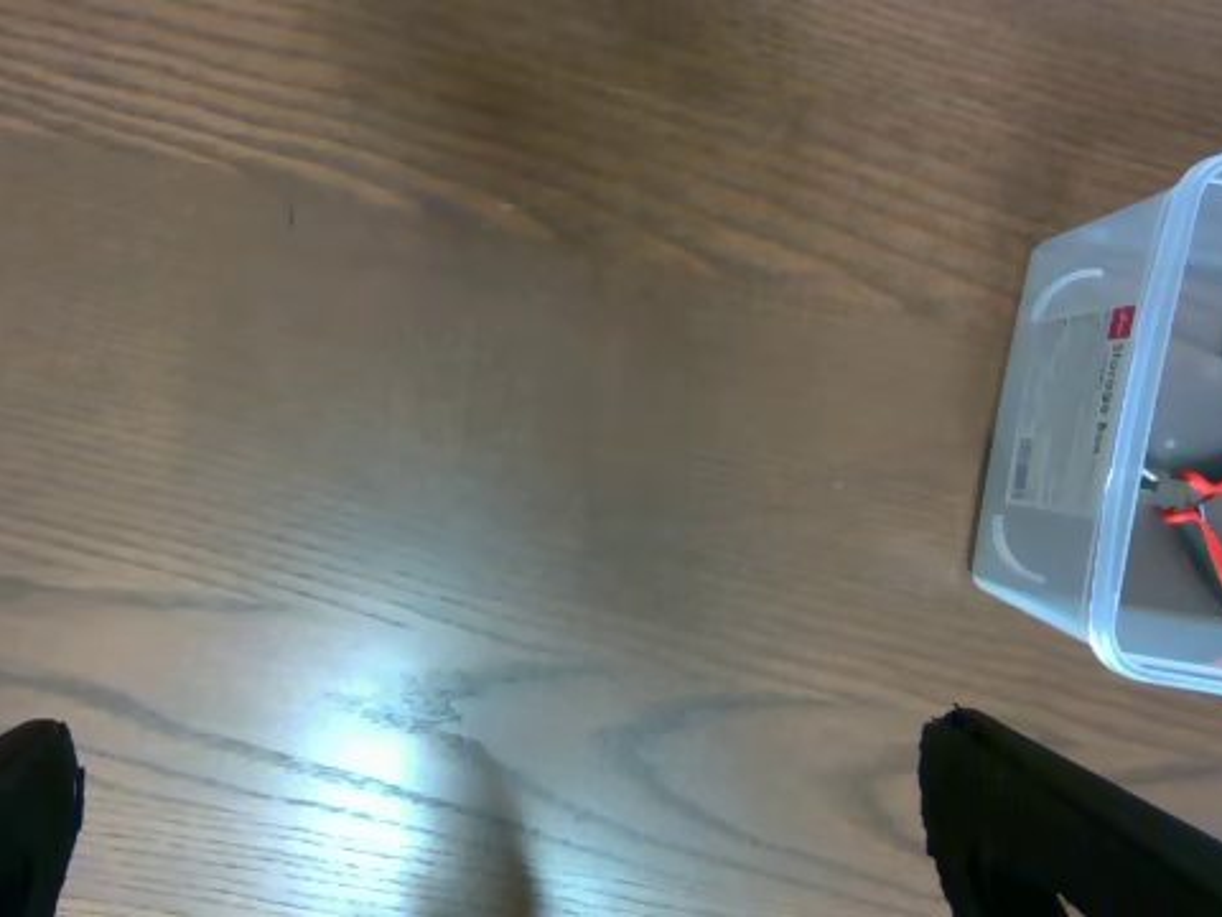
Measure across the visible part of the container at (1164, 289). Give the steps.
Real size ≈ 17.2 cm
Edge pixels: (1155, 197), (1155, 681)
Size in pixels = 681 − 197 = 484 px
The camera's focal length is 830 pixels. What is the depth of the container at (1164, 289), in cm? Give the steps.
Distance = focal length × real size ÷ size in pixels = 830 × 17.2 ÷ 484 = 29.5 cm
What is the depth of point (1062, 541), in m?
0.311
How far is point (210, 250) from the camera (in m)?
0.358
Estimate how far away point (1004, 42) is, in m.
0.375
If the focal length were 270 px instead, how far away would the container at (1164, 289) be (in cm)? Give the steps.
Distance = focal length × real size ÷ size in pixels = 270 × 17.2 ÷ 484 = 9.6 cm
